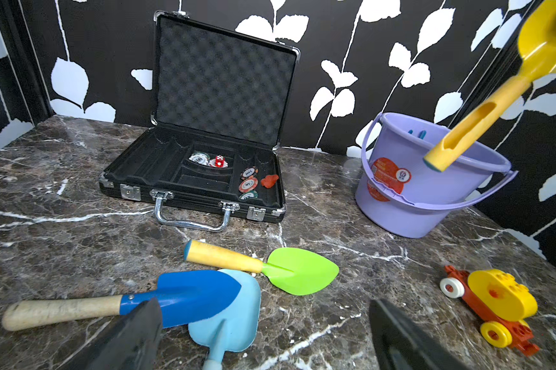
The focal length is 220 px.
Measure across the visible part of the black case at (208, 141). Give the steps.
Physical span ≈ 38.1 cm
Opposite edges: (182, 226), (242, 34)
Span in pixels = √((242 − 182)² + (226 − 34)²) = 201 px
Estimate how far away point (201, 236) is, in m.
0.326
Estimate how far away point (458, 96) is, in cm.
70.1
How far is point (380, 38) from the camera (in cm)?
56.5
